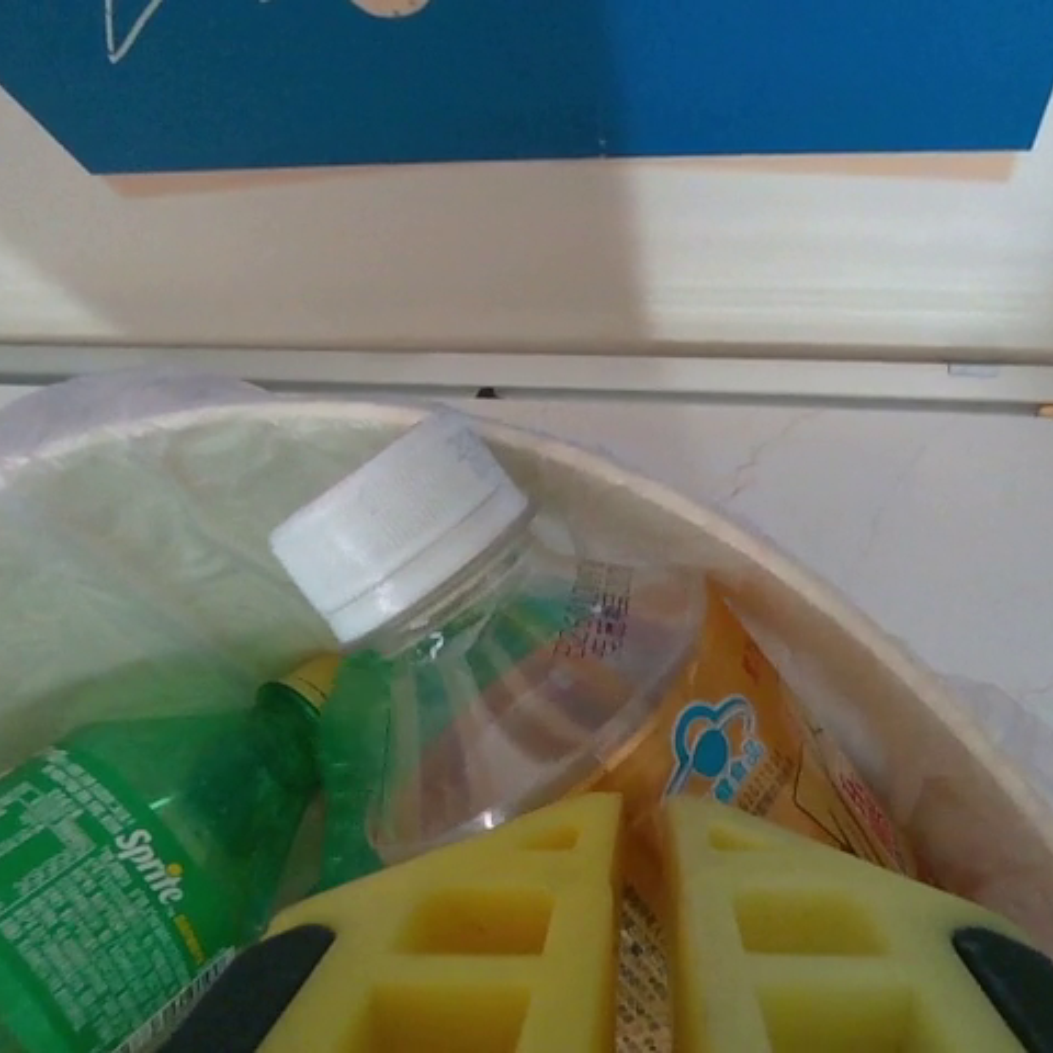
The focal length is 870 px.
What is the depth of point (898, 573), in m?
0.406
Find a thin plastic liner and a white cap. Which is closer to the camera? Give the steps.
Thin plastic liner: pixel (106, 575), depth ≈ 15.7 cm
White cap: pixel (400, 527), depth ≈ 10.5 cm
Compare the depths: 10.5 < 15.7
Answer: white cap
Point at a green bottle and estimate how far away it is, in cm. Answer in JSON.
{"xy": [106, 872], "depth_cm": 15.5}
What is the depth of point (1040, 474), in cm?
41.2
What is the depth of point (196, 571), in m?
0.167
